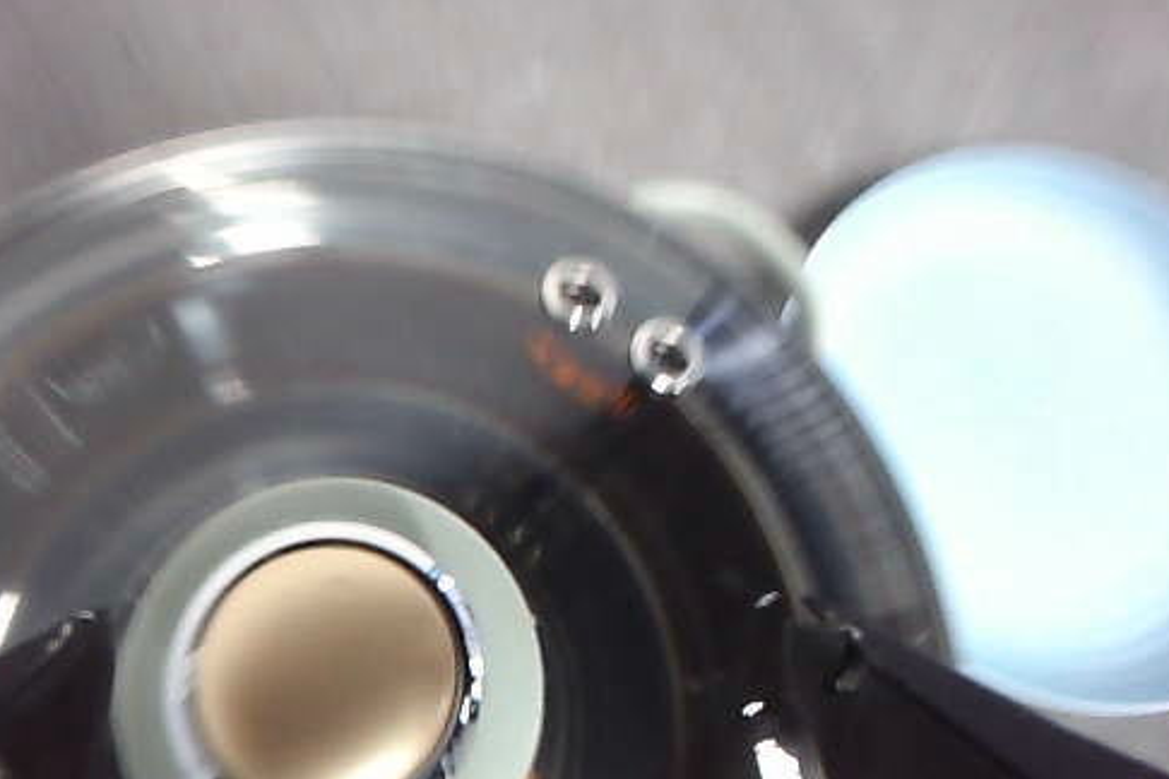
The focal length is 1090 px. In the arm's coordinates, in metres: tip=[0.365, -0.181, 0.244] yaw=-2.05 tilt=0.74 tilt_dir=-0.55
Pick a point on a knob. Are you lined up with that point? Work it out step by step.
Knob: pixel (328, 681)
Spot straight below the gripper: (440, 677)
Offset right in the picture ≈ -0.017 m
Offset up in the picture ≈ 0.000 m
Picture right, in the arm's axes = (cos(yaw), sin(yaw)) = (cos(-2.05), sin(-2.05)) = (-0.461, -0.887)
Picture up, in the arm's axes = (-sin(yaw), cos(yaw)) = (0.887, -0.461)
Move = offset right × picture right + offset up × picture up = -0.017 × (-0.461, -0.887) + 0.000 × (0.887, -0.461) = (0.008, 0.015) m
Target = tip + move = (0.365, -0.181) + (0.008, 0.015) = (0.373, -0.166) m
Length of the move = √(0.008² + 0.015²) = 0.017 m
Lined up (within 0.02 m)? 0.017 < 0.02, so yes
